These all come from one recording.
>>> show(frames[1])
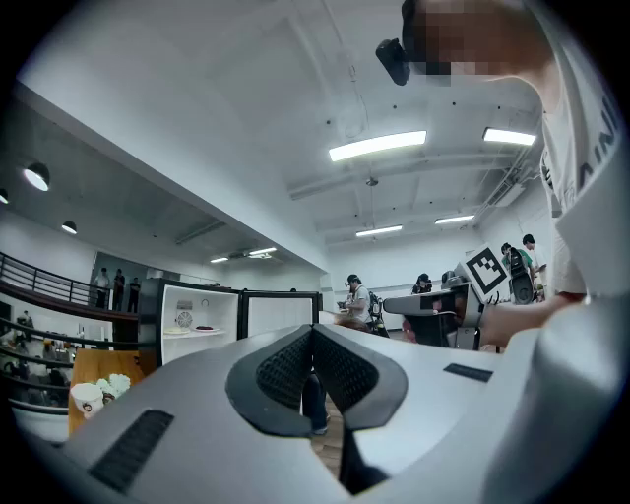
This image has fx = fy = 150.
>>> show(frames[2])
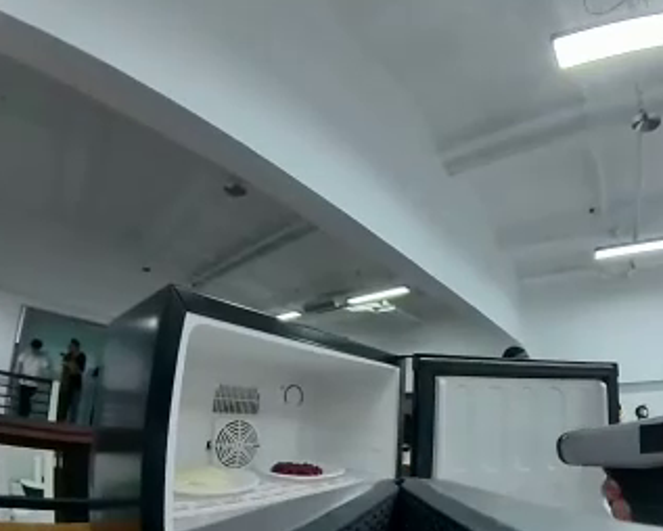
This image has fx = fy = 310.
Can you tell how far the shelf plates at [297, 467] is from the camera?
Estimated at 0.47 metres.

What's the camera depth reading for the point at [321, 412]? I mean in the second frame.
The point at [321, 412] sits about 0.60 metres away.

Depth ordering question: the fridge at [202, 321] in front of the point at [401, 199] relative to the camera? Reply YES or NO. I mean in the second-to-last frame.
YES.

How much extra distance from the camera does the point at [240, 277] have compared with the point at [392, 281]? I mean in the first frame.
The point at [240, 277] is 0.80 metres farther back.

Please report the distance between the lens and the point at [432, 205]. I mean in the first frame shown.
The camera is 3.58 metres from the point at [432, 205].

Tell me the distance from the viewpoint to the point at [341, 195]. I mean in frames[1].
Its depth is about 3.41 metres.

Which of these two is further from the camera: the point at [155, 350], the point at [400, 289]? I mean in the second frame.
The point at [400, 289] is farther.

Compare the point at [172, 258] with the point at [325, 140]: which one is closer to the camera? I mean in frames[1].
The point at [325, 140] is the nearer one.

